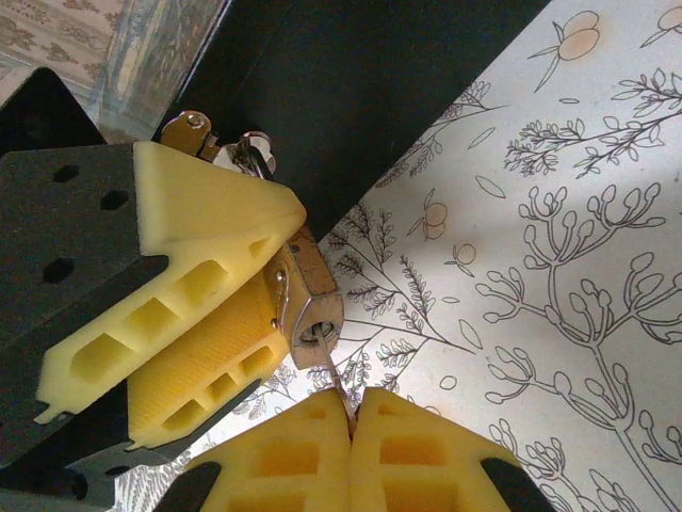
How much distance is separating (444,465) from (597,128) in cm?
10.0

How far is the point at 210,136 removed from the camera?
12.5 centimetres

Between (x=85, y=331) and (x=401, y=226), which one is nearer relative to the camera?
(x=85, y=331)

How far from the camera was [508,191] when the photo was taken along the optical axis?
130 millimetres

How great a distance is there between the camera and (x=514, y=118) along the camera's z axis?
133 millimetres

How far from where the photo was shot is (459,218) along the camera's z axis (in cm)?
14.1

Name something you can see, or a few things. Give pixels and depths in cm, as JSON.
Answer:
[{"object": "key", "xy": [341, 393], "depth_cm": 9.0}, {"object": "dark tin", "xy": [373, 86], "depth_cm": 13.6}, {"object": "floral table", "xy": [554, 213], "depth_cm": 11.8}, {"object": "shackle", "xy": [257, 149], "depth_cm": 13.1}, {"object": "padlock", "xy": [307, 304], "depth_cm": 9.3}]

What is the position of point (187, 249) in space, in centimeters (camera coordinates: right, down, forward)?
(-2.9, -0.1, 7.8)

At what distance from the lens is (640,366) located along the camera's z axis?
96mm

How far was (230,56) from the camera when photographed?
0.365ft

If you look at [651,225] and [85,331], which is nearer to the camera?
[85,331]

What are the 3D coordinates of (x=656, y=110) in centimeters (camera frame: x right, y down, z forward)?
(7.9, -3.7, 10.4)

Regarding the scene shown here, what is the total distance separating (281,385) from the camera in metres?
0.197

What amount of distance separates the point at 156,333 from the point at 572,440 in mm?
102

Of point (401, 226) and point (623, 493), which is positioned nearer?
point (623, 493)

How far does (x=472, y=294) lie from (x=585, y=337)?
0.114 feet

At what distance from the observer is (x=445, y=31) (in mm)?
129

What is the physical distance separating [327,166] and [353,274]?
0.046 metres
